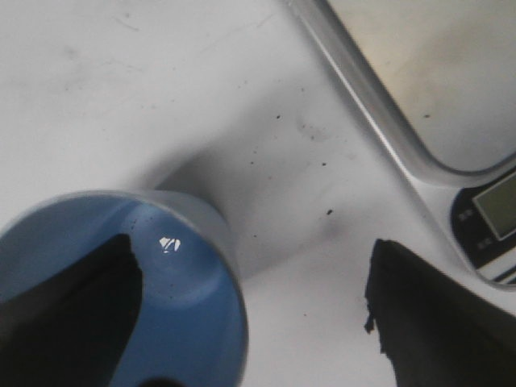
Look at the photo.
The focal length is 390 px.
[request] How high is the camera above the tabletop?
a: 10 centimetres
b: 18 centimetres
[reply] b
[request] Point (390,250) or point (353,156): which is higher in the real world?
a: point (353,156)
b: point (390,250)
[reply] b
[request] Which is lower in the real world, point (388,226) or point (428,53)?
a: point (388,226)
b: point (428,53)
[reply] a
